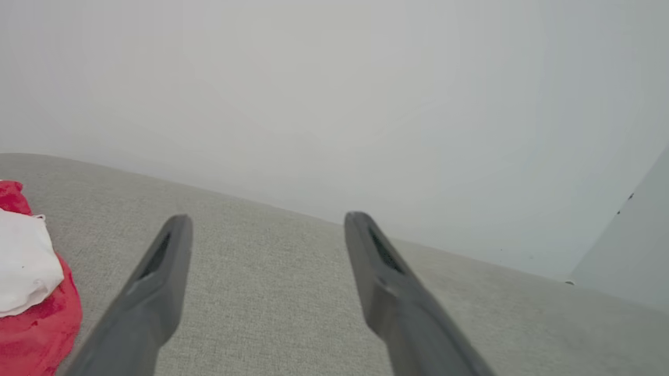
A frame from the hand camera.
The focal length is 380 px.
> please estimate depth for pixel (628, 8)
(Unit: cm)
Close to 61.8 cm.
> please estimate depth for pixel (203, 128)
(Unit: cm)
Close to 57.6 cm.
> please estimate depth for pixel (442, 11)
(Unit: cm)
Close to 56.7 cm.
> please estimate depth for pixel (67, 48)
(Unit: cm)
Close to 48.8 cm.
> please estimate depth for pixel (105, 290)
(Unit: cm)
Close to 27.5 cm.
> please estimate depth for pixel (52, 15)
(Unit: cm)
Close to 46.6 cm.
